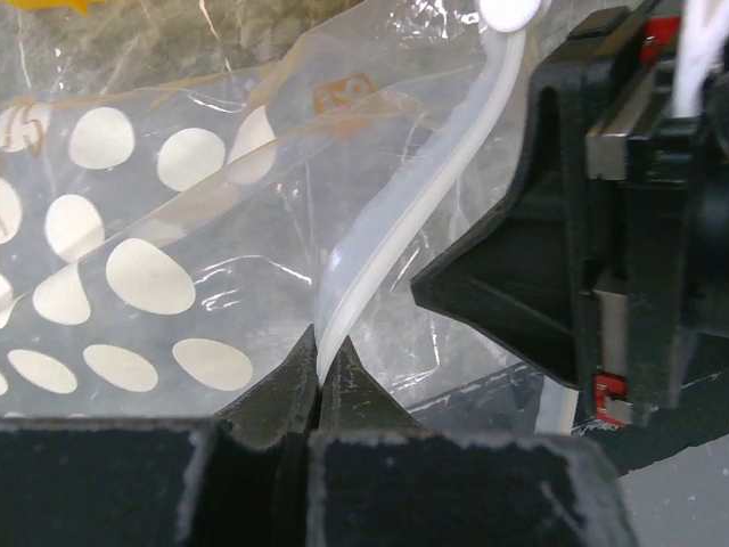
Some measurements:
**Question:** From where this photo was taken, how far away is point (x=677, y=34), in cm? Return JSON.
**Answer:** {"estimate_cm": 10.6}

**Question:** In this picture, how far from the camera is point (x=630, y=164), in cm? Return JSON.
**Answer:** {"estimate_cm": 9.3}

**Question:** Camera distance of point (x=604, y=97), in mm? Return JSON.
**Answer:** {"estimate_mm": 100}

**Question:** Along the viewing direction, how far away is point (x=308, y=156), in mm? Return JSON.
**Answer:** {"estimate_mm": 332}

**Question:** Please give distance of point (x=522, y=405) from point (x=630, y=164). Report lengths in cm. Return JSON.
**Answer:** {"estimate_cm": 31.2}

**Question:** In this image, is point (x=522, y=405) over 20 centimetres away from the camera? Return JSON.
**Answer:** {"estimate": true}

